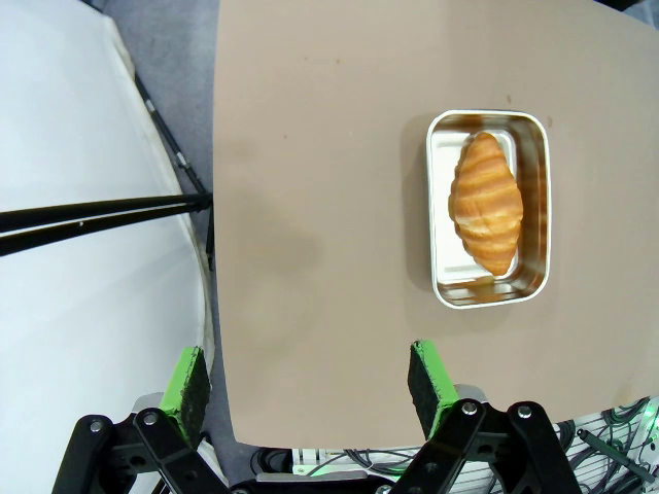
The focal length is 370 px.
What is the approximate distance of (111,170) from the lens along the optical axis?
0.89 meters

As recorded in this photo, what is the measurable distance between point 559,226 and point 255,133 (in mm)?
355

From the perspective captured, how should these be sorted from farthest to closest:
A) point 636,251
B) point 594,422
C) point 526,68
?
point 594,422 > point 636,251 > point 526,68

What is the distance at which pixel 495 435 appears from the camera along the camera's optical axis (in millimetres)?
91

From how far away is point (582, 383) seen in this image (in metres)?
0.41

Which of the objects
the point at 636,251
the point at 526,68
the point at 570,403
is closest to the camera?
the point at 526,68

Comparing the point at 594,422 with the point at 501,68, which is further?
the point at 594,422

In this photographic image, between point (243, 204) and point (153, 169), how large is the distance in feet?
2.99

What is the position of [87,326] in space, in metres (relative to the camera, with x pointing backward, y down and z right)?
(-0.669, 0.151, -0.492)

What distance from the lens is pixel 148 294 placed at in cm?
90.6

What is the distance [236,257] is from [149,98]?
1.07 metres

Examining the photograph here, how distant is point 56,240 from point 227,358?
26.3cm

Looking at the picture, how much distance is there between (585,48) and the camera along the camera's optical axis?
32.8 centimetres

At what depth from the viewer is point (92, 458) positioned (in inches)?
2.90

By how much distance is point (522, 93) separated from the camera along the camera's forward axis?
13.61 inches

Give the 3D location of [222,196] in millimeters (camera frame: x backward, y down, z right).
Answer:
(-378, -61, -103)

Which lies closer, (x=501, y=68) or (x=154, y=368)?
(x=501, y=68)

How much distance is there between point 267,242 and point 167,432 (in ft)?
1.01

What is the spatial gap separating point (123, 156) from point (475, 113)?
39.16 inches

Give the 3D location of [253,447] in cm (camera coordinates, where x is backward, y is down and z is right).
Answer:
(-129.4, 73.9, -26.1)

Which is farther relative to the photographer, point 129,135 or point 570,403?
point 129,135

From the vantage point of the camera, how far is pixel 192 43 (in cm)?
110.1

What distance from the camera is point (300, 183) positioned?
37.3 centimetres
